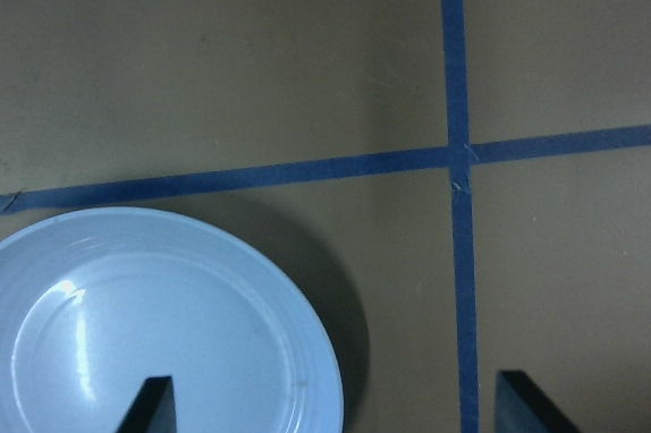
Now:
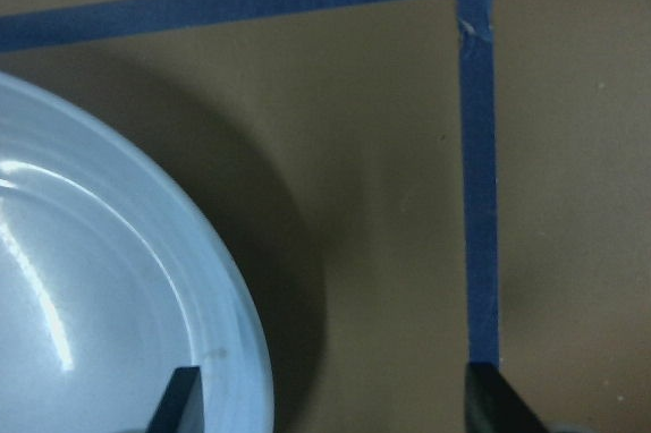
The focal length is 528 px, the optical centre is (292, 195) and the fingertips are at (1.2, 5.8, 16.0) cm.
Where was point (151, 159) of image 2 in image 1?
[270, 260]
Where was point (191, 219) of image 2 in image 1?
[293, 296]
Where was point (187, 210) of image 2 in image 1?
[291, 290]
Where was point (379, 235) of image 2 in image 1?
[403, 307]
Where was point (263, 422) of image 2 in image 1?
[335, 428]
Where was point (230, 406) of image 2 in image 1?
[308, 419]
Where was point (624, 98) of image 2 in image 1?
[548, 226]
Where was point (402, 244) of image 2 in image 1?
[417, 313]
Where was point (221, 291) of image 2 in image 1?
[307, 344]
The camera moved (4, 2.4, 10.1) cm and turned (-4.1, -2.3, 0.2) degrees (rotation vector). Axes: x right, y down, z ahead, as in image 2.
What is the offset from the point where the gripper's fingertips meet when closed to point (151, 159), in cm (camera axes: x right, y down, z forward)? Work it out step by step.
Match in image 1: (270, 260)
Lens distortion: small
With the camera's turn undone = (270, 260) rotated by (4.1, 2.3, -0.2) degrees = (291, 222)
Parallax in x = 291 - 151 = 140 px
Pixels from centre = 291 - 292 = -1 px
Depth = (focal length * move right - pixels from centre * move ahead) / parallax = (528 * 4 - (-1) * 10.1) / 140 = (2112 - (-10.1)) / 140 = 2122.1 / 140 = 15.2 cm
Right of the camera = (x - centre x) * depth / focal length = (151 - 292) * 15.2 / 528 = -4.1 cm
Down from the camera = (y - centre y) * depth / focal length = (159 - 195) * 15.2 / 528 = -1.0 cm
From the fingertips = (right, down, depth) - fingertips = (-4.1, -1.0, 15.2) - (1.2, 5.8, 16.0) = (-5.3, -6.8, -0.8) cm
Between the fingers? no
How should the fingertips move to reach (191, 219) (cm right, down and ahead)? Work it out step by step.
Match in image 1: (293, 296)
Lens distortion: small
With the camera's turn undone = (293, 296) rotated by (4.1, 2.3, -0.2) degrees = (314, 257)
Parallax in x = 314 - 191 = 123 px
Pixels from centre = 314 - 292 = 22 px
Depth = (focal length * move right - pixels from centre * move ahead) / parallax = (528 * 4 - 22 * 10.1) / 123 = (2112 - 222.2) / 123 = 1889.8 / 123 = 15.4 cm
Right of the camera = (x - centre x) * depth / focal length = (191 - 292) * 15.4 / 528 = -2.9 cm
Down from the camera = (y - centre y) * depth / focal length = (219 - 195) * 15.4 / 528 = 0.7 cm
From the fingertips = (right, down, depth) - fingertips = (-2.9, 0.7, 15.4) - (1.2, 5.8, 16.0) = (-4.1, -5.1, -0.6) cm
Between the fingers? no
